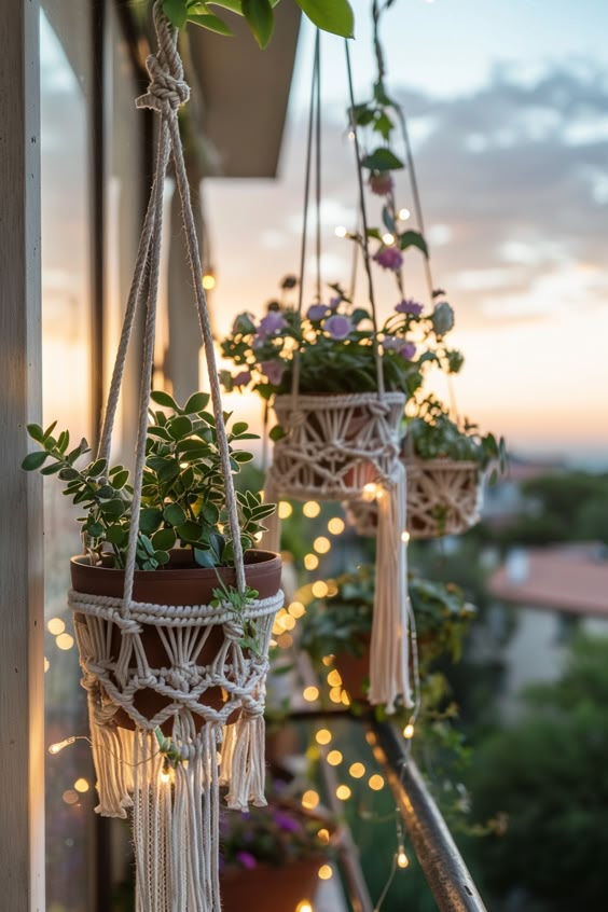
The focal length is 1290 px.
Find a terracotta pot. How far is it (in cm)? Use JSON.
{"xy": [174, 594], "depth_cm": 118.2}
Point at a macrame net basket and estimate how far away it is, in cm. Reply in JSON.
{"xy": [430, 499], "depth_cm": 200.5}
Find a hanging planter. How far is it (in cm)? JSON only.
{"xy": [438, 475], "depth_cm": 198.9}
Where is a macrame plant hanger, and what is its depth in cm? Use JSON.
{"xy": [350, 453], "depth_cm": 160.8}
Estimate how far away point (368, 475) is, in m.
1.648
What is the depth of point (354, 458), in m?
1.626
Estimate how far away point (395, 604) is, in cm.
168.3
